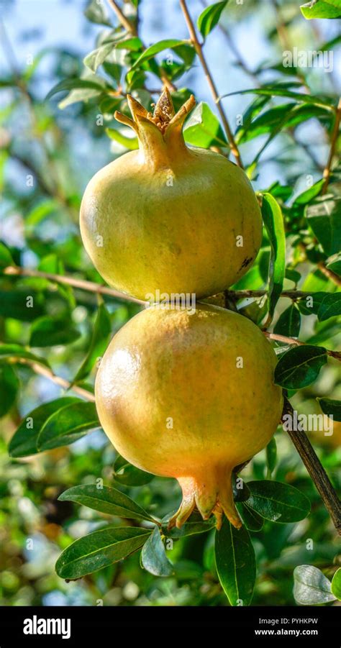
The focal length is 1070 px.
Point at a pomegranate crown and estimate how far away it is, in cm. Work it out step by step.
Location: (156, 118)
Opposite edges: (117, 121), (193, 107)
Size in pixels = √((193 - 117)² + (121 - 107)²) = 77 px
Actual size ≈ 3.5 cm
Depth = focal length · actual size / size in pixels = 1070 · 3.5 / 77 = 48.6 cm
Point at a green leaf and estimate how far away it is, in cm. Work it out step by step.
Location: (276, 249)
Opposite edges: (269, 193), (269, 323)
Size in pixels = 323 - 193 = 130 px
Actual size ≈ 6.5 cm
Depth = focal length · actual size / size in pixels = 1070 · 6.5 / 130 = 53.5 cm
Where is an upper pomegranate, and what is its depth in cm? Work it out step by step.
Location: (170, 213)
Opposite edges: (128, 95), (200, 296)
Size in pixels = √((200 - 128)² + (296 - 95)²) = 214 px
Actual size ≈ 9.6 cm
Depth = focal length · actual size / size in pixels = 1070 · 9.6 / 214 = 48.0 cm
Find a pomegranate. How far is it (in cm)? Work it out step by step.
Location: (190, 399)
Opposite edges: (168, 306), (220, 524)
Size in pixels = √((220 - 168)² + (524 - 306)²) = 224 px
Actual size ≈ 9.6 cm
Depth = focal length · actual size / size in pixels = 1070 · 9.6 / 224 = 45.9 cm
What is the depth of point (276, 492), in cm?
53.0
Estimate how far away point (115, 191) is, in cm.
47.9
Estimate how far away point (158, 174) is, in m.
0.477
